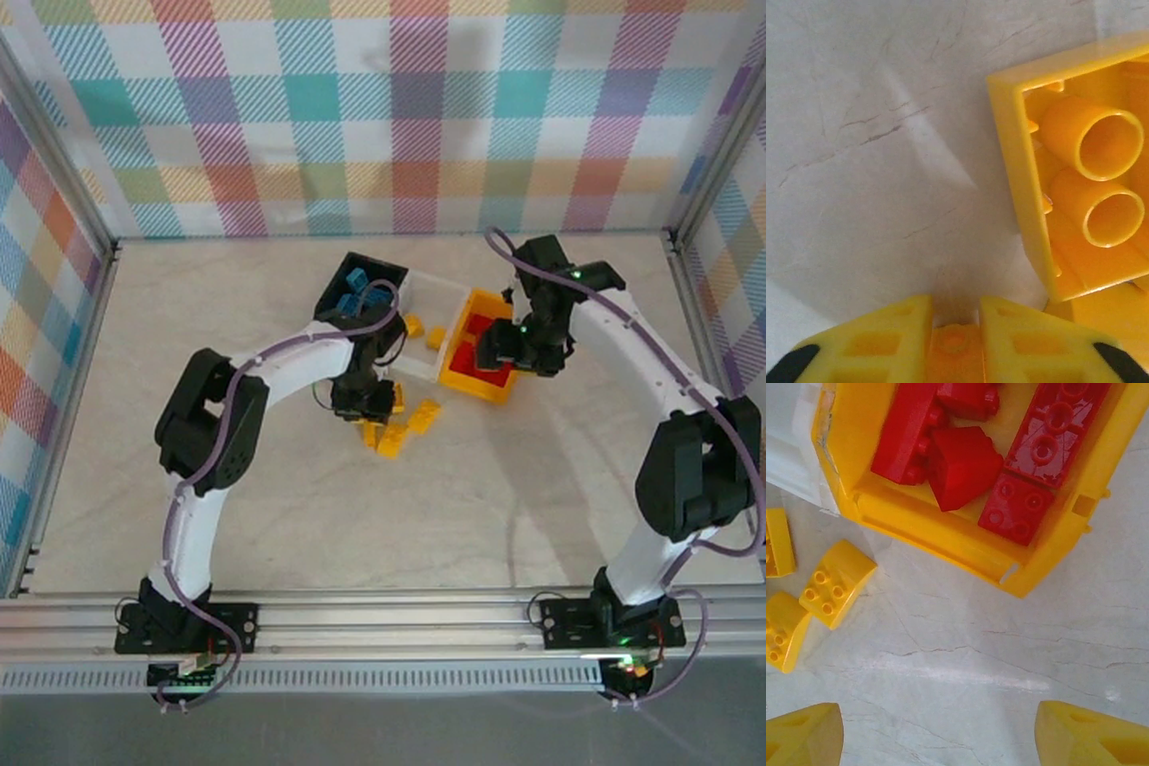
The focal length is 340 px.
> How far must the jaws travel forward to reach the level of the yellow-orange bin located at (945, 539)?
11.0 centimeters ahead.
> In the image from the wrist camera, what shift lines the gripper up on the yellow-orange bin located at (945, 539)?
Adjust 0.5 centimeters to the right and 1.7 centimeters up.
